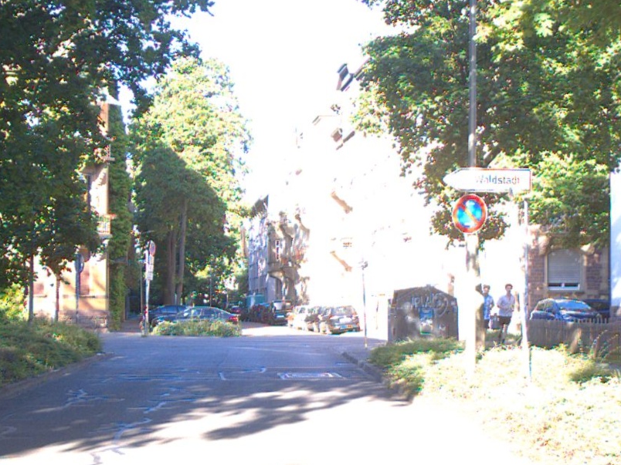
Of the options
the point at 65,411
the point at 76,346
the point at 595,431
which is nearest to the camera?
the point at 595,431

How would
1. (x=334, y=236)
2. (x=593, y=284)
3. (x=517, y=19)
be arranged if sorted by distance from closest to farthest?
(x=517, y=19), (x=593, y=284), (x=334, y=236)

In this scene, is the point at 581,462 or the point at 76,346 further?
the point at 76,346

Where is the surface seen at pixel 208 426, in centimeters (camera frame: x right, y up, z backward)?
(-128, -235, -1565)

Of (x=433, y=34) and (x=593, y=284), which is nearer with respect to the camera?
(x=433, y=34)

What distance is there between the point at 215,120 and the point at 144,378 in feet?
179

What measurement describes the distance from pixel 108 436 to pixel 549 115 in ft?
34.0

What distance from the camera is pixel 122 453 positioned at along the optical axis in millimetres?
13187

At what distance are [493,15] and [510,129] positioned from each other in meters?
8.81

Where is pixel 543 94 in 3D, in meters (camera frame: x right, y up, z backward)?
(4.02, 2.27, -21.77)

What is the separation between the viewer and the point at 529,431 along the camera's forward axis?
13.7 metres

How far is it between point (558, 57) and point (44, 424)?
39.3ft

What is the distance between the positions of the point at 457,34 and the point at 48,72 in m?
7.76

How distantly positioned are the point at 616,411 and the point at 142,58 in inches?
603

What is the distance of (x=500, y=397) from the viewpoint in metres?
16.5

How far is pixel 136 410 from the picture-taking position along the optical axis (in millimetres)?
18140

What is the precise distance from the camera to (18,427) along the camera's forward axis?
1607 cm

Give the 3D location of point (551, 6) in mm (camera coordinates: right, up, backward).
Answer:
(2522, 2254, -13256)

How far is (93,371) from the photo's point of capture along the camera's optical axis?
28.9 m

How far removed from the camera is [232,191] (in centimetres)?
7969

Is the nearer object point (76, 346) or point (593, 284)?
point (76, 346)

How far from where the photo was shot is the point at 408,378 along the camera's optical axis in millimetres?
23244

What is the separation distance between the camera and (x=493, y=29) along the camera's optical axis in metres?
13.4
